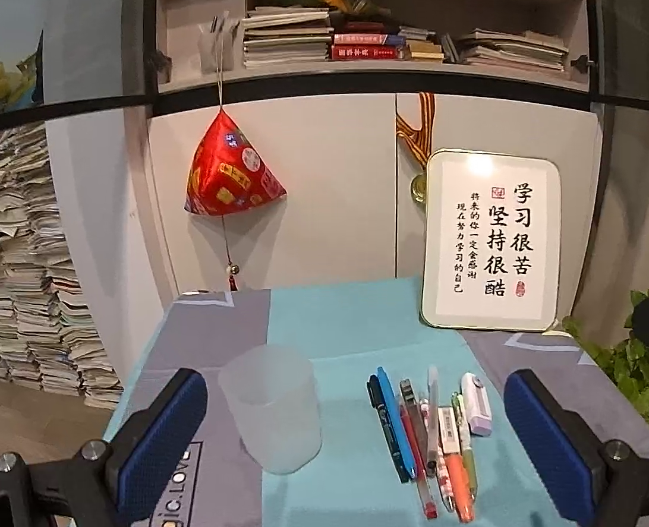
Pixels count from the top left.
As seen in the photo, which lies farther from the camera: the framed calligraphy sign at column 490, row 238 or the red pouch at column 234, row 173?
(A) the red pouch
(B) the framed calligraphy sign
A
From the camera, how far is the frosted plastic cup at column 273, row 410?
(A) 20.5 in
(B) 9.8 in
B
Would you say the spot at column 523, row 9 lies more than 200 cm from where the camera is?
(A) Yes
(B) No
B
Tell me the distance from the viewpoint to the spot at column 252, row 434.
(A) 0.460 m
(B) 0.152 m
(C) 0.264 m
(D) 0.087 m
C
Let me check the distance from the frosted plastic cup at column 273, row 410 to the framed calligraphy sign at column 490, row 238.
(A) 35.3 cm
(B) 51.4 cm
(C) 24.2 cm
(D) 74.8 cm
A
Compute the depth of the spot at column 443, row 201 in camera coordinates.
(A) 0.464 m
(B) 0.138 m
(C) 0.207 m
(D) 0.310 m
A
